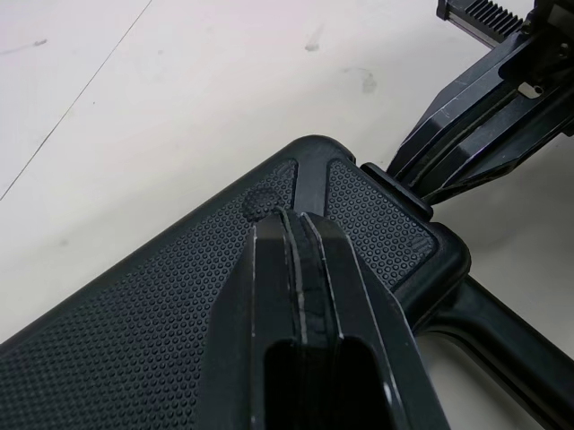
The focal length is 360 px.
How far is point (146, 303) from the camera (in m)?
0.10
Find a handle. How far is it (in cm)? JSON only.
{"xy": [502, 327], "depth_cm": 9.8}
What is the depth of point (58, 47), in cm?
26.2
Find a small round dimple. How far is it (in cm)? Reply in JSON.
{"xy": [262, 202], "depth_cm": 11.3}
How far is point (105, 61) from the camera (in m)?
0.24
